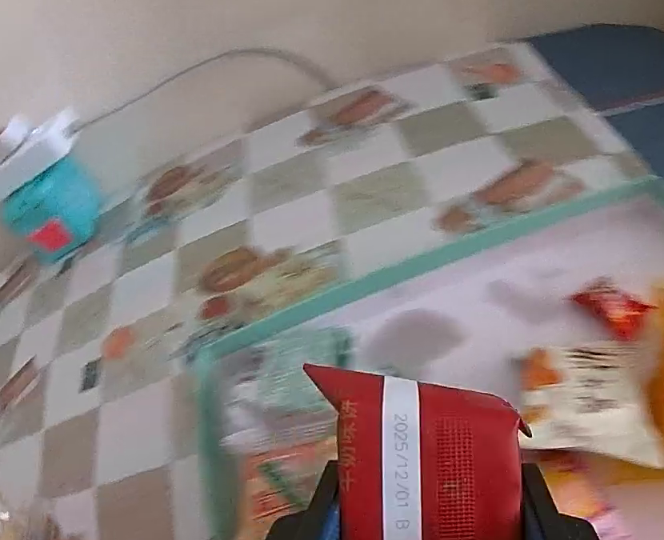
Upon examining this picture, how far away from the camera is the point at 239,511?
0.724ft

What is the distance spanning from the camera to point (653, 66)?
376mm

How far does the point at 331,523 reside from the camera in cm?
9.1

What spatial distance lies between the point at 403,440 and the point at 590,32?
1.735ft

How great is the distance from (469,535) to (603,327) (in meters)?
0.182

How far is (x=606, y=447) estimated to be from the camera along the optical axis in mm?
156

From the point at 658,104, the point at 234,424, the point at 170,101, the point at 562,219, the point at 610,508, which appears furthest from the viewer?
the point at 170,101

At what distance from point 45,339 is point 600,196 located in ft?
1.492

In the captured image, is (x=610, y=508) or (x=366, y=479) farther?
(x=610, y=508)

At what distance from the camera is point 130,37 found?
16.08 inches

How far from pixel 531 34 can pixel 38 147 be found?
19.93 inches

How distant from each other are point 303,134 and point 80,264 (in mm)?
251

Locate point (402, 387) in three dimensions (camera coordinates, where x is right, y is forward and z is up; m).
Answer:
(0.016, 0.109, -0.027)

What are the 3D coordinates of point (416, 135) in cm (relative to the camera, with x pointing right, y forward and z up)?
(6.5, 38.9, 11.1)

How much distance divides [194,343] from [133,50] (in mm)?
298

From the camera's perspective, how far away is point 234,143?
475mm

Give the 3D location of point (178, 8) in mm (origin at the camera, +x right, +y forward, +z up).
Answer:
(-152, 402, 247)

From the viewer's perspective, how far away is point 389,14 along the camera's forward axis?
1.447 feet

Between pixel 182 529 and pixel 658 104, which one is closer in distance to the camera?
pixel 182 529

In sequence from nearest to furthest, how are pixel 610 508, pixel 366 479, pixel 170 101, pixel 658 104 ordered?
1. pixel 366 479
2. pixel 610 508
3. pixel 658 104
4. pixel 170 101

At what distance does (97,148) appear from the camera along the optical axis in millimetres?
478

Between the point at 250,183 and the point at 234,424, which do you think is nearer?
the point at 234,424

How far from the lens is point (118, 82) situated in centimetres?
43.6
